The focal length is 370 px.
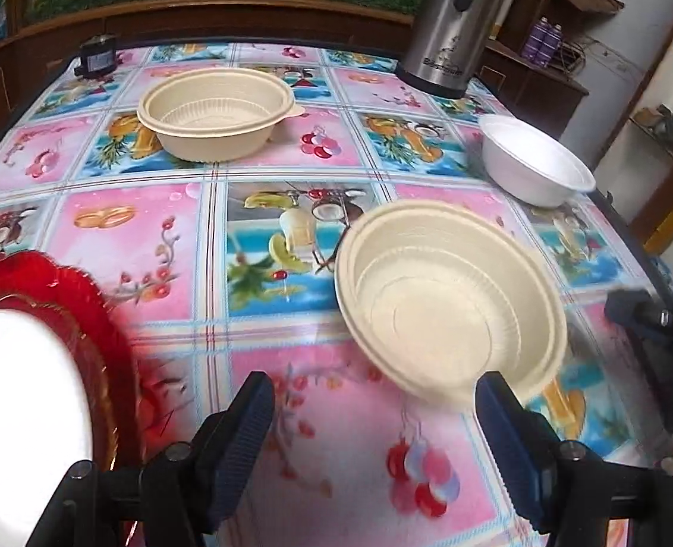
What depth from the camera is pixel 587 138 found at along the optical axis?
135.6 centimetres

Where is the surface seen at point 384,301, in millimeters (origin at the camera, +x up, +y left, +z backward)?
(-19, -32, -241)

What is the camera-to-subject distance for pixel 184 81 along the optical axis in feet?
1.049

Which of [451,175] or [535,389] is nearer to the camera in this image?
[535,389]

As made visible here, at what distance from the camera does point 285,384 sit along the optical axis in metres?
0.194

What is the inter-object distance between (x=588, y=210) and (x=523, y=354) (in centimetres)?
32.4

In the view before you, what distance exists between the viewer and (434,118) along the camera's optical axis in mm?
461

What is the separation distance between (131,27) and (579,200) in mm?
1362

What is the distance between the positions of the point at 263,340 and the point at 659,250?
1.475 metres

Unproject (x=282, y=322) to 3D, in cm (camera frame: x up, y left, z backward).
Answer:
(-2.9, 3.3, -21.9)

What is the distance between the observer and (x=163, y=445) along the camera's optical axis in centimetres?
15.8

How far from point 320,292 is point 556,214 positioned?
0.311 meters

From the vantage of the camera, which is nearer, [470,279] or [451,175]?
[470,279]

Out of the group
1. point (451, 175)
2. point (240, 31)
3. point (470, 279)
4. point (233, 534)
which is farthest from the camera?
point (240, 31)

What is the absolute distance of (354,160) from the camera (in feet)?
1.128

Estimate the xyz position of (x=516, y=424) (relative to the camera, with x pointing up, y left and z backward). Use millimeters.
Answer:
(-40, -47, -82)

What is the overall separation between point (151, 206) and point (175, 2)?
111.1 cm

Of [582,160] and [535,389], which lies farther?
[582,160]

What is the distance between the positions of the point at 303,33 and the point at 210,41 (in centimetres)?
74.3

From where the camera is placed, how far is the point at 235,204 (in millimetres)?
276

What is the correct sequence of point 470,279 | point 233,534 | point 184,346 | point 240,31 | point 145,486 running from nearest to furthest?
point 145,486 → point 233,534 → point 184,346 → point 470,279 → point 240,31

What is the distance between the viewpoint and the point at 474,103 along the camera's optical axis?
1.822 ft

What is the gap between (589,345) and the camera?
250mm
